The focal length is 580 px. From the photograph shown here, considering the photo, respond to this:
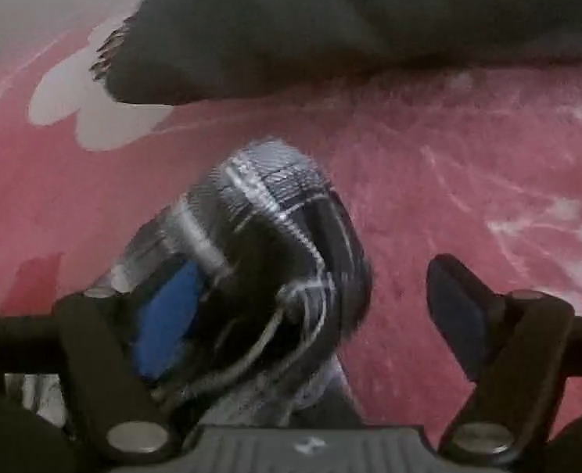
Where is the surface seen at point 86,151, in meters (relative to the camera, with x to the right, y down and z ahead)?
(-0.135, -0.053, 0.364)

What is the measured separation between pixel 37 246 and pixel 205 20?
7.22 inches

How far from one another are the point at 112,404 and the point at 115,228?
0.242 m

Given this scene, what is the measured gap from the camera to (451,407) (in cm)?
16.4

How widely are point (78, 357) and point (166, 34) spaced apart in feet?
0.580

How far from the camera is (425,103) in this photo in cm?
23.8

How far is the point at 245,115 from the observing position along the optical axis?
0.300 meters

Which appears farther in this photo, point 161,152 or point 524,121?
point 161,152

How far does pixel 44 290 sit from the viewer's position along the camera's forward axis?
0.968 ft

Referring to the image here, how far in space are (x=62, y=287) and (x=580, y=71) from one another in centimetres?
26.5

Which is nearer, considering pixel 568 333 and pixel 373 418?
pixel 568 333

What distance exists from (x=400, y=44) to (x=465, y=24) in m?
0.026

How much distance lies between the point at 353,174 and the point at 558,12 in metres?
0.104

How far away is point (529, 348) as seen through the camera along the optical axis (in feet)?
0.262

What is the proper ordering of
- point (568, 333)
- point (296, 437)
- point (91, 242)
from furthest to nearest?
1. point (91, 242)
2. point (568, 333)
3. point (296, 437)

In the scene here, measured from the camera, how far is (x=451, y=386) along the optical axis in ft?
0.551

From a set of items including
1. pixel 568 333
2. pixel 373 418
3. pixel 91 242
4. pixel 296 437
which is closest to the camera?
pixel 296 437

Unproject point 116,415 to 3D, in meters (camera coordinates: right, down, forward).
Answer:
(-0.021, 0.022, 0.067)

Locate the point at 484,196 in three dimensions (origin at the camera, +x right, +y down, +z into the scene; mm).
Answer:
(69, -13, 200)

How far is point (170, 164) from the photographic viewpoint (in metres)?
0.308

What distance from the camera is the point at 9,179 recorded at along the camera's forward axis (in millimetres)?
397

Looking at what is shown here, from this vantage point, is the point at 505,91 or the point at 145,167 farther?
the point at 145,167

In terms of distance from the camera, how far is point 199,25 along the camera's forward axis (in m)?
0.219
